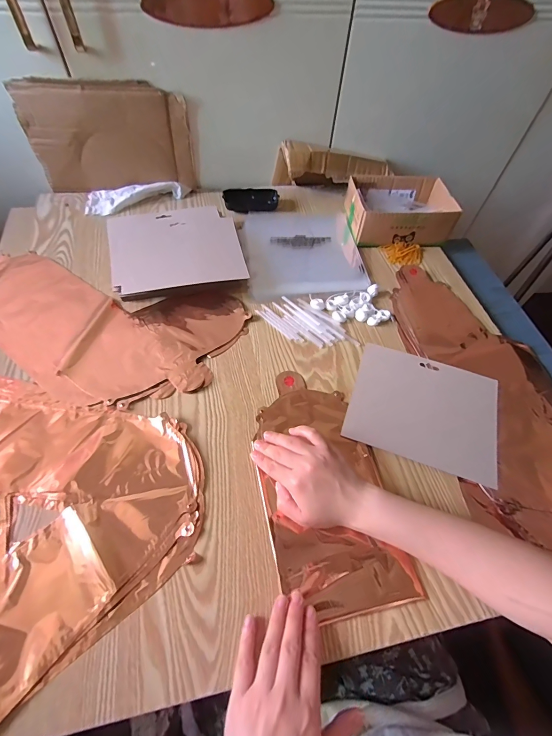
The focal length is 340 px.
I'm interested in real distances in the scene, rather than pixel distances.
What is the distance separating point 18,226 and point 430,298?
2.516 ft

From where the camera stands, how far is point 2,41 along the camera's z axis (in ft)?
2.339

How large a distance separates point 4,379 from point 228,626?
420 mm

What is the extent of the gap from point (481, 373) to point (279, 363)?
0.990 feet

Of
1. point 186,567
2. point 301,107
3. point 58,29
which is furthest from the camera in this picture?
point 301,107

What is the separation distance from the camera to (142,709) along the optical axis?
0.294 m

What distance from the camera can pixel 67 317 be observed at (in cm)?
52.9

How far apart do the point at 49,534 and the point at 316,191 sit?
0.775 metres

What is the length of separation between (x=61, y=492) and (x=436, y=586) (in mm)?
420

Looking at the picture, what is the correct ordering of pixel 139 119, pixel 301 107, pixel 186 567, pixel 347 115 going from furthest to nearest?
pixel 347 115 > pixel 301 107 > pixel 139 119 > pixel 186 567

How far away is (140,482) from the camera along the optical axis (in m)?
0.394

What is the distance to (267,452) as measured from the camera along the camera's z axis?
0.406 metres

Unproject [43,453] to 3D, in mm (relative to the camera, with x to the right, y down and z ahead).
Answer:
(-279, 102, 406)

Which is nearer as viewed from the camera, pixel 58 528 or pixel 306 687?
pixel 306 687

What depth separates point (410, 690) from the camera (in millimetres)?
405

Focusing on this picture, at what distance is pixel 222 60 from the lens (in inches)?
27.43

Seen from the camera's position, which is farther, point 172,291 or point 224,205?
point 224,205

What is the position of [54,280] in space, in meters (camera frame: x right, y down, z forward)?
(-0.370, -0.147, 0.567)

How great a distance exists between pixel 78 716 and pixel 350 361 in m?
0.469

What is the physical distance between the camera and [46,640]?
1.018 ft

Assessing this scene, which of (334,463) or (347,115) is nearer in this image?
(334,463)

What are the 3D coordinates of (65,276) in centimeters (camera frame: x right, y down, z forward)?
(-35.6, -15.6, 57.4)

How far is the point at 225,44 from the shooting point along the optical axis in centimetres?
67.2
